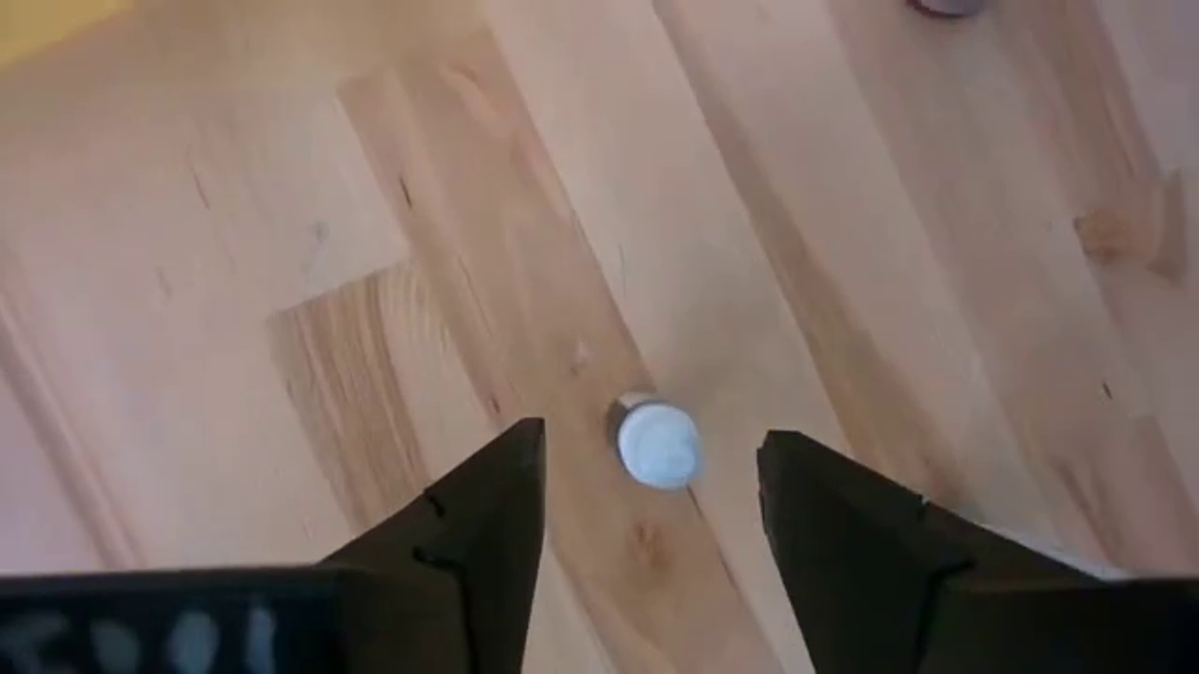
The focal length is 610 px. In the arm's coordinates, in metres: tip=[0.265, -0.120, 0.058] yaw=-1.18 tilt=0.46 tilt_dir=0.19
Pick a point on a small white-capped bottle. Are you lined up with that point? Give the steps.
Small white-capped bottle: pixel (658, 444)
Spot straight below the gripper: (643, 442)
Error right in the image ≈ 0.003 m
Error up in the image ≈ -0.001 m
Image right, in the arm's axes = (cos(yaw), sin(yaw)) = (cos(-1.18), sin(-1.18)) = (0.381, -0.925)
Image up, in the arm's axes = (-sin(yaw), cos(yaw)) = (0.925, 0.381)
Move = error right × image right + error up × image up = 0.003 × (0.381, -0.925) + (-0.001) × (0.925, 0.381) = (0.000, -0.003) m
Target = tip + move = (0.265, -0.120) + (0.000, -0.003) = (0.265, -0.123) m
Distance to move = √(0.000² + (-0.003)²) = 0.003 m
Lined up (within 0.02 m)? 0.003 < 0.02, so yes
